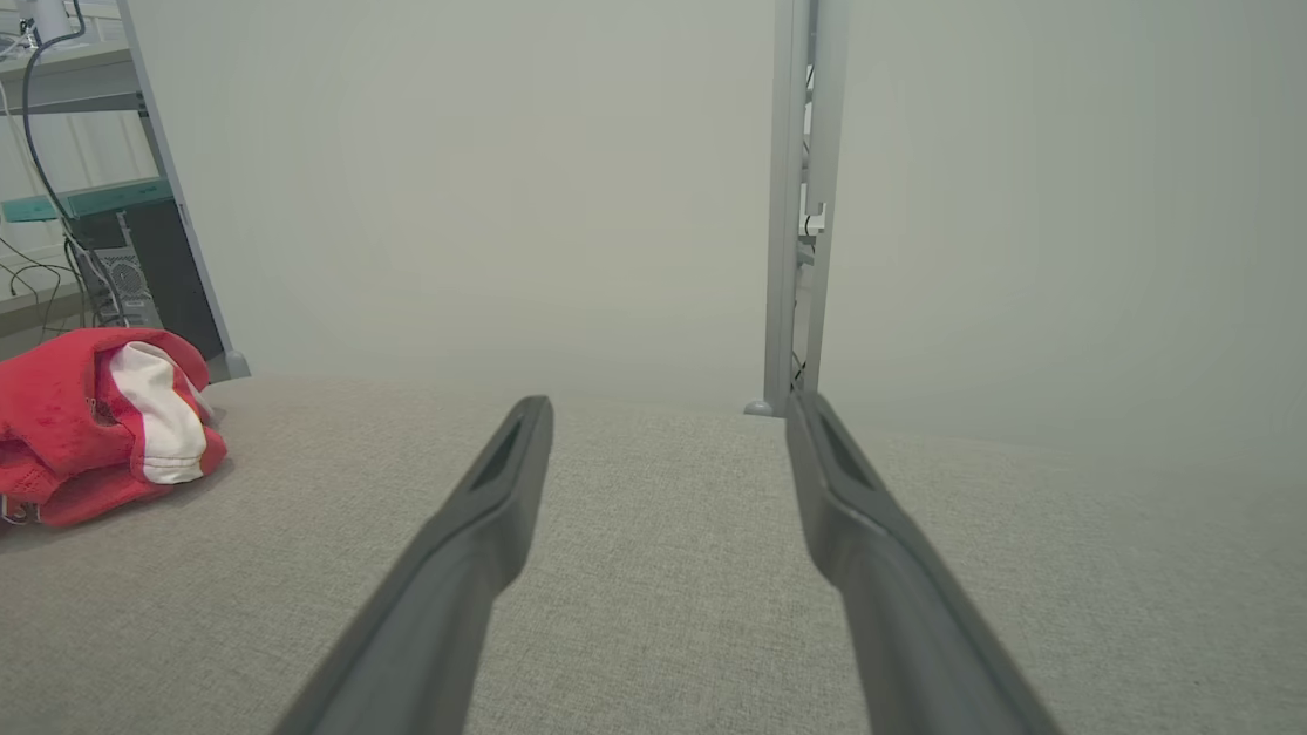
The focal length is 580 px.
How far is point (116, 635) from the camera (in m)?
0.270
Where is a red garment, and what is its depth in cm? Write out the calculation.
Position in the image: (65, 434)
Edges: (32, 351), (73, 523)
Span in the image = sqrt((73 - 32)^2 + (523 - 351)^2) = 177 px
True span ≈ 11.1 cm
Distance from the camera = focal length * true span / span in the image = 580 * 11.1 / 177 = 36.4 cm
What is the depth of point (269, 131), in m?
0.820
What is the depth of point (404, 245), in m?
0.833
